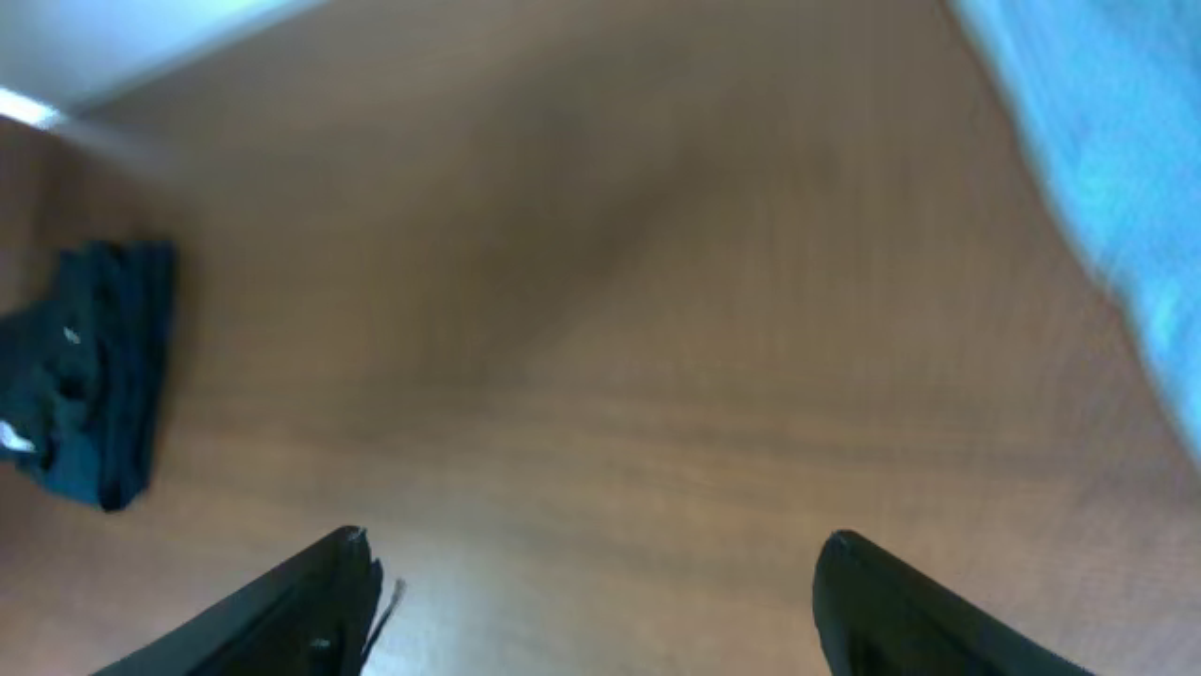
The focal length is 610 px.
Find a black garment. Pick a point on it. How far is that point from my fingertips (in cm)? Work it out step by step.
Where the fingertips would meet: pixel (593, 559), depth ~ 9.5 cm
Black garment: pixel (85, 340), depth ~ 55.3 cm
Forward = object depth - fingertip depth = 55.3 - 9.5 = 45.8 cm
Right of the fingertips ~ -46.8 cm
Down from the fingertips ~ -3.0 cm
Distance = sqrt(forward**2 + right**2 + down**2) = sqrt(45.8**2 + (-46.8)**2 + (-3.0)**2) = 65.6 cm
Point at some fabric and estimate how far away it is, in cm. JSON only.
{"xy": [1094, 59], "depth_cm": 25.2}
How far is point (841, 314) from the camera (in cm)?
29.4
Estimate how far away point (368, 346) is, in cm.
45.7
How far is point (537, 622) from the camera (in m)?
0.35
